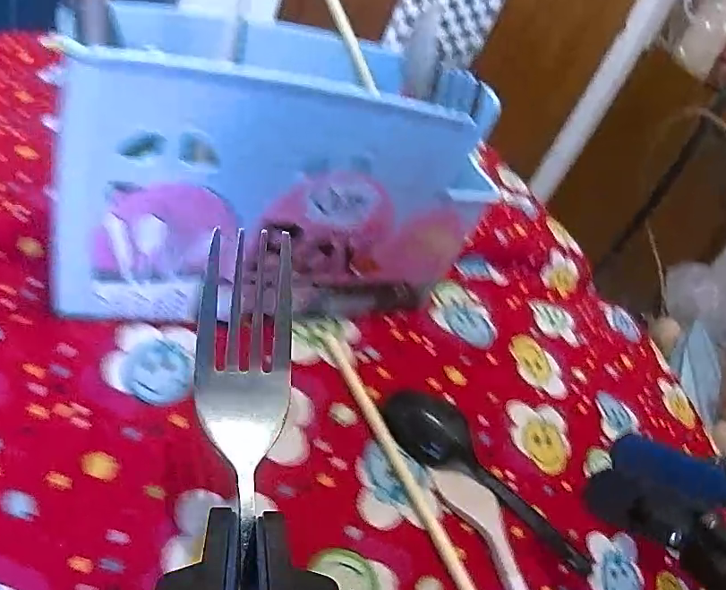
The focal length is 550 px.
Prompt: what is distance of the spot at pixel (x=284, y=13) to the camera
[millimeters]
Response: The camera is 1415 millimeters from the spot at pixel (x=284, y=13).

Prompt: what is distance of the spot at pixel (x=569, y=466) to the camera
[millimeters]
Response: The camera is 243 millimeters from the spot at pixel (x=569, y=466).

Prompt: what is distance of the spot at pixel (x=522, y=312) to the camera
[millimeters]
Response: The camera is 314 millimeters from the spot at pixel (x=522, y=312).

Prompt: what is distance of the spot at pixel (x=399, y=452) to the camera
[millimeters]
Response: The camera is 210 millimeters from the spot at pixel (x=399, y=452).

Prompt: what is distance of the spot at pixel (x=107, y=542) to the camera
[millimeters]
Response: The camera is 139 millimeters from the spot at pixel (x=107, y=542).

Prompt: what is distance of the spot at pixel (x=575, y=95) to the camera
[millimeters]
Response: The camera is 1445 millimeters from the spot at pixel (x=575, y=95).

